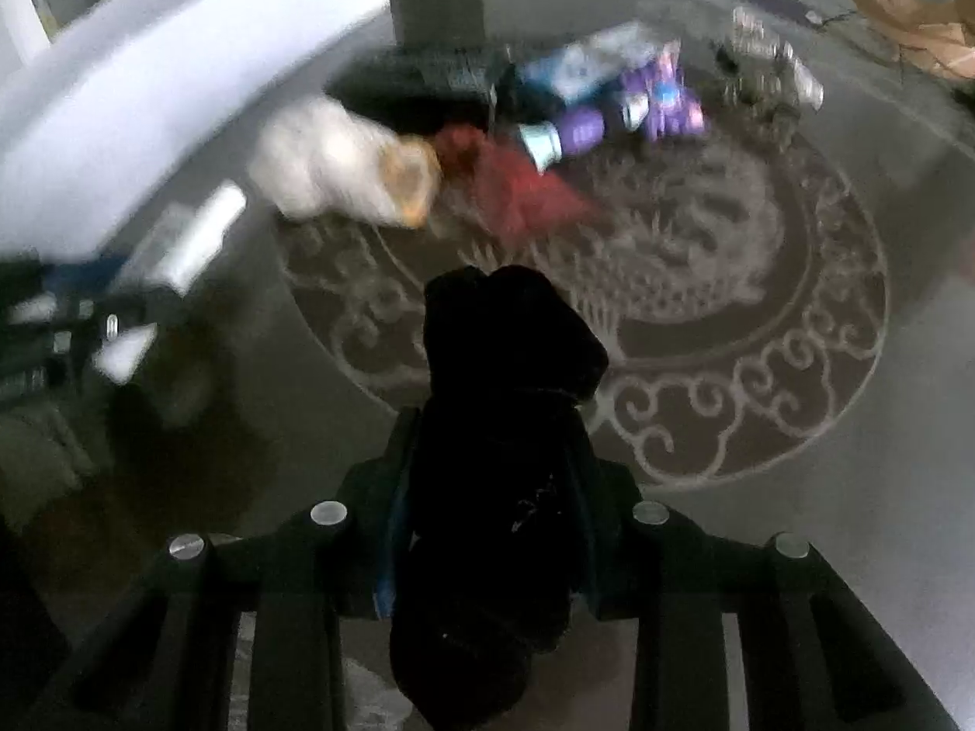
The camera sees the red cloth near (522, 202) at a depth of 19.3 cm.
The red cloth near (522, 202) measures 3.4 cm across.
